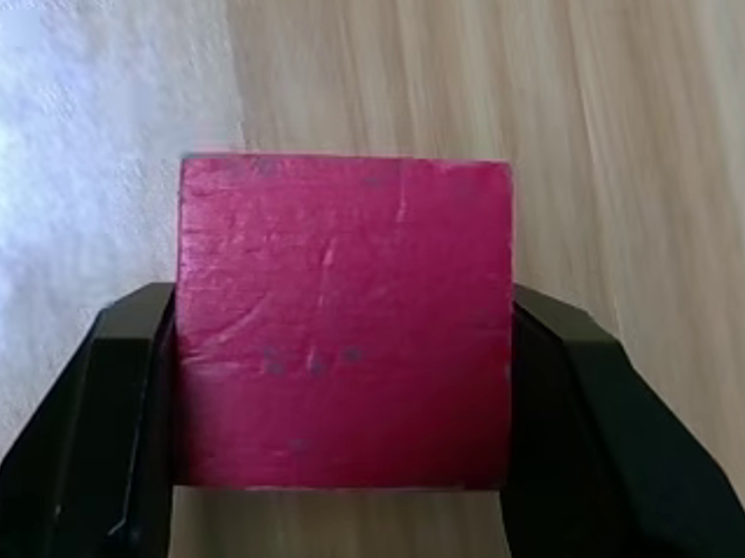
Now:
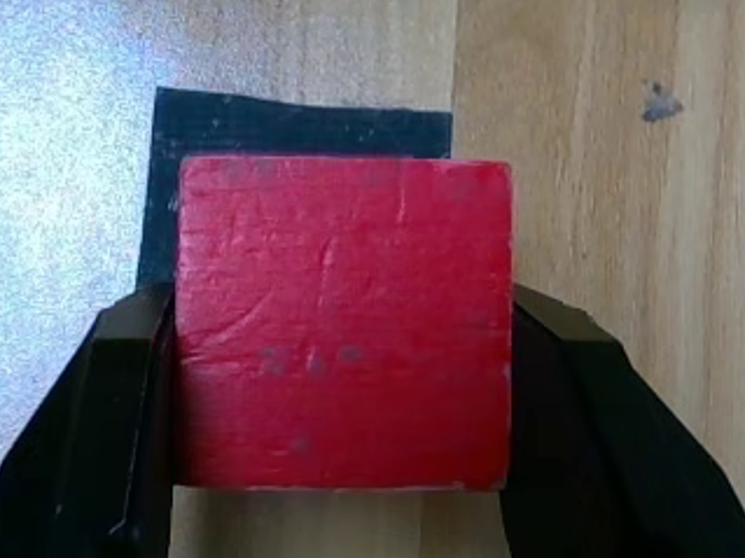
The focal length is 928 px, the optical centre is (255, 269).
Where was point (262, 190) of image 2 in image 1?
moved
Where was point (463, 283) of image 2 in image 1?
moved
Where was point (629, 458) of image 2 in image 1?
on the gripper
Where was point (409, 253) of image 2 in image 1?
moved
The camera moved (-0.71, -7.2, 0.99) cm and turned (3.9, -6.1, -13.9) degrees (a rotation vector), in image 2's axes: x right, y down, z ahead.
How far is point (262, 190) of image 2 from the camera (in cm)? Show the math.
Same point in image 1: it moved, so can't triangulate
Depth ≈ 11.7 cm
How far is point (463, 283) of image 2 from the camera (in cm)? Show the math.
Same point in image 1: it moved, so can't triangulate
Depth ≈ 11.6 cm
